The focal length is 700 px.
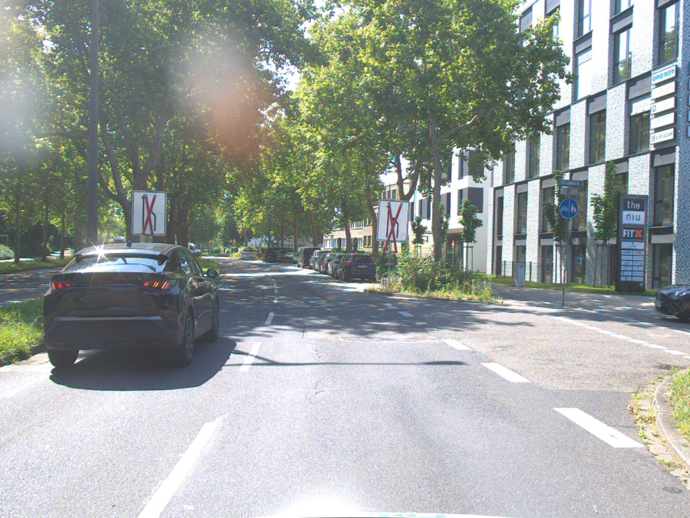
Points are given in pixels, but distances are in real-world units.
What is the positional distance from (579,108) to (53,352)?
124 ft

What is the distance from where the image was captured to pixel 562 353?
11.1 metres

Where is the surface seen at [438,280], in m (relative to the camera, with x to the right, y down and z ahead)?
(3.50, 0.78, 25.96)

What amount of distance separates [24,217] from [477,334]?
2399 inches

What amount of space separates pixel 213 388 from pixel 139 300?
1323 mm

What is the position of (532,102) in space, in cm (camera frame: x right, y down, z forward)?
(697, -556, 2580)

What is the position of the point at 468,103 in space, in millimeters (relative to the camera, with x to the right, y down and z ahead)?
(5216, -6255, 29327)

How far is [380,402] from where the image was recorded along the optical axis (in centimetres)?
735

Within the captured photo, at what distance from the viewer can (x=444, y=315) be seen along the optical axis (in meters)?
17.4

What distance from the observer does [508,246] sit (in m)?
50.4

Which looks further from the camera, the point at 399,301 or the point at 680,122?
the point at 680,122

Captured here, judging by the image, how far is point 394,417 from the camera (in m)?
6.67

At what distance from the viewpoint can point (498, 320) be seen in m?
16.3

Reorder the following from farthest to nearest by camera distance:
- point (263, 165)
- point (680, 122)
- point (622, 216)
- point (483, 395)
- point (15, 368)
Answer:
point (263, 165)
point (680, 122)
point (622, 216)
point (15, 368)
point (483, 395)

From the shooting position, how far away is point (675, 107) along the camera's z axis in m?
31.5

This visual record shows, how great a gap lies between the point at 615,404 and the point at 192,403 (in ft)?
14.4

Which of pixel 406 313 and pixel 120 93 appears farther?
pixel 120 93

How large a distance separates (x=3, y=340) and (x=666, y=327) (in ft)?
43.9

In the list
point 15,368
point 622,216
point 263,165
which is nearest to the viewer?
point 15,368

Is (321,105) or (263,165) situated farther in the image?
(263,165)

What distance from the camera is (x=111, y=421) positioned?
6.47 meters

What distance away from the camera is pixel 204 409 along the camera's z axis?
696 centimetres

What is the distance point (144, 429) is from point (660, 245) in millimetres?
36472
